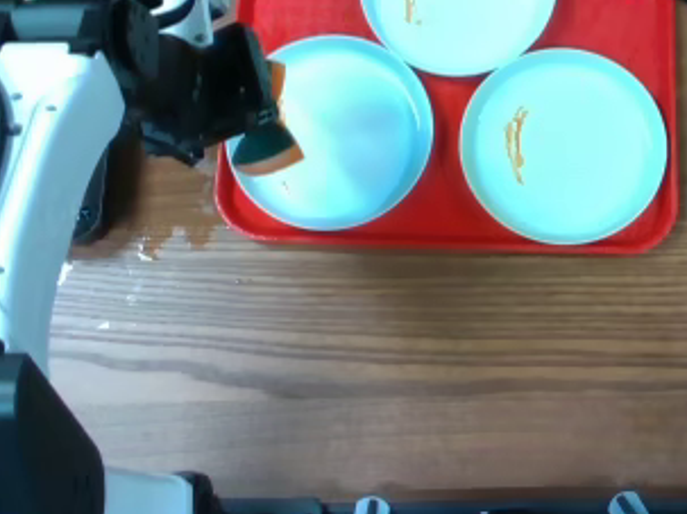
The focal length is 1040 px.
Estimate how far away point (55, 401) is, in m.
0.436
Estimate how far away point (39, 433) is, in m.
0.419
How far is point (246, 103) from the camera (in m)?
0.704
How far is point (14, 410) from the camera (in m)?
0.402
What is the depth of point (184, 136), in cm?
71.9
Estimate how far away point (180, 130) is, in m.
0.721
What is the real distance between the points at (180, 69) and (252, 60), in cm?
5.9
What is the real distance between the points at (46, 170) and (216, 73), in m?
0.225
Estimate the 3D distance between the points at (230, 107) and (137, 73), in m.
0.125
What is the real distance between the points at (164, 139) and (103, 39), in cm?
19.9
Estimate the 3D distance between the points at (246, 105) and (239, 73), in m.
0.023
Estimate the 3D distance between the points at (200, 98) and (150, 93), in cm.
4.6
